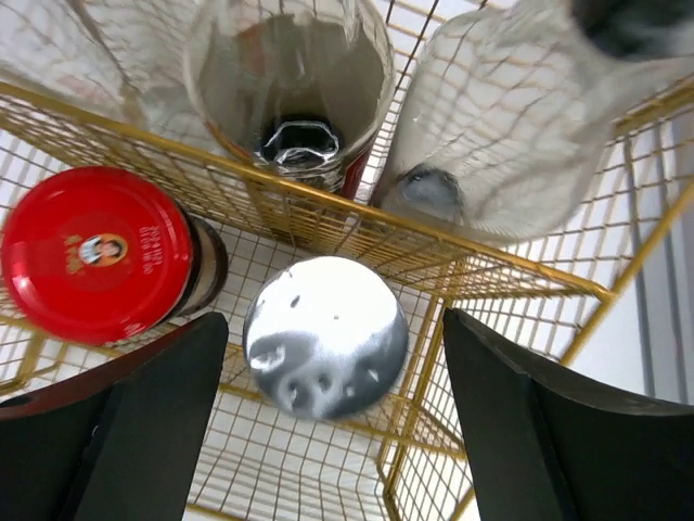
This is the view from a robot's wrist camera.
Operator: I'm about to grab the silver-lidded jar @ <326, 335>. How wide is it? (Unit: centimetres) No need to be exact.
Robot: Looks like 6 cm.
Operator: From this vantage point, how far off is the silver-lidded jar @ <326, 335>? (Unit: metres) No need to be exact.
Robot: Around 0.15 m.
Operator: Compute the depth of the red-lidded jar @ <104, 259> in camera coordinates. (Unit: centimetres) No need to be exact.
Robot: I'd estimate 16 cm.
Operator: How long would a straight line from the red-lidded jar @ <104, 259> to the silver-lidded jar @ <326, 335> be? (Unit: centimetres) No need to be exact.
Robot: Around 9 cm.
